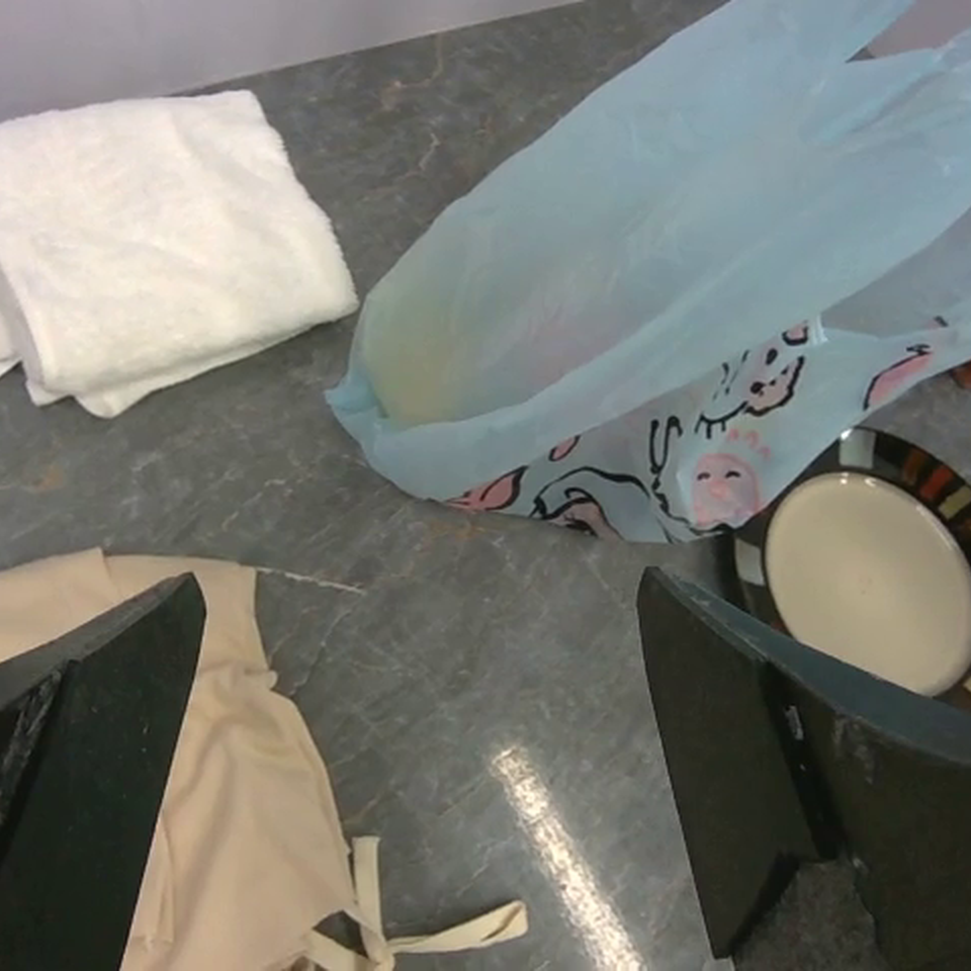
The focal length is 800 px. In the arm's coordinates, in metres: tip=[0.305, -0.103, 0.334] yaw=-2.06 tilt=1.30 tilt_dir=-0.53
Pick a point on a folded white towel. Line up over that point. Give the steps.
Folded white towel: pixel (130, 231)
Where the gripper would land: (339, 756)
Offset right in the image ≈ -0.146 m
Offset up in the image ≈ 0.303 m
Image right, in the arm's axes = (cos(yaw), sin(yaw)) = (cos(-2.06), sin(-2.06)) = (-0.470, -0.883)
Image up, in the arm's axes = (-sin(yaw), cos(yaw)) = (0.883, -0.470)
Move = offset right * image right + offset up * image up = -0.146 * (-0.470, -0.883) + 0.303 * (0.883, -0.470) = (0.336, -0.013) m
Target = tip + move = (0.305, -0.103) + (0.336, -0.013) = (0.641, -0.116) m
Length of the move = sqrt(0.336^2 + (-0.013)^2) = 0.336 m
Lined up before moving (within 0.02 m)? 0.336 >= 0.02, so no
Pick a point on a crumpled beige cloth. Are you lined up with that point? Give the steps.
Crumpled beige cloth: pixel (221, 800)
Where the gripper would land: (339, 756)
Offset right in the image ≈ -0.059 m
Offset up in the image ≈ -0.025 m
Image right, in the arm's axes = (cos(yaw), sin(yaw)) = (cos(-2.06), sin(-2.06)) = (-0.470, -0.883)
Image up, in the arm's axes = (-sin(yaw), cos(yaw)) = (0.883, -0.470)
Move = offset right * image right + offset up * image up = -0.059 * (-0.470, -0.883) + (-0.025) * (0.883, -0.470) = (0.006, 0.064) m
Target = tip + move = (0.305, -0.103) + (0.006, 0.064) = (0.311, -0.039) m
Length of the move = sqrt(0.006^2 + 0.064^2) = 0.064 m
Lined up (within 0.02 m)? 0.064 >= 0.02, so no
